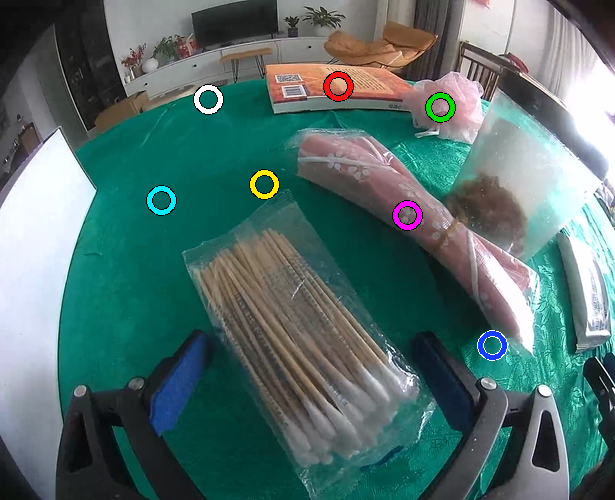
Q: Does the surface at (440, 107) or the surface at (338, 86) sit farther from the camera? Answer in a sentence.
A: In this photo, of the surface at (440, 107) and the surface at (338, 86), the more distant one is the surface at (338, 86).
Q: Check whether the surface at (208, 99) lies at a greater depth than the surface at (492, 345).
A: Yep
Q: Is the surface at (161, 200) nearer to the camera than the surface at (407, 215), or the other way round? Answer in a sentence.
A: In the depth comparison of the surface at (407, 215) and the surface at (161, 200), the closer one is the surface at (407, 215).
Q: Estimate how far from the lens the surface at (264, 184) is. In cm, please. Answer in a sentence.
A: The distance between the lens and the surface at (264, 184) is 17.3 cm.
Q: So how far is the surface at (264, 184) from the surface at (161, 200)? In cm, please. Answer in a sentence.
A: The direct distance between the surface at (264, 184) and the surface at (161, 200) works out to 9.3 cm.
